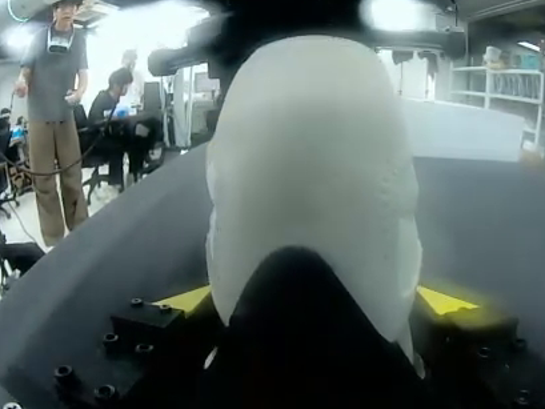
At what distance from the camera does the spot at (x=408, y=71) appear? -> approximately 3.925 metres
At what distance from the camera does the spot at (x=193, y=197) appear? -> approximately 0.293 metres
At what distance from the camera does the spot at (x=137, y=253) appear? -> approximately 0.193 metres
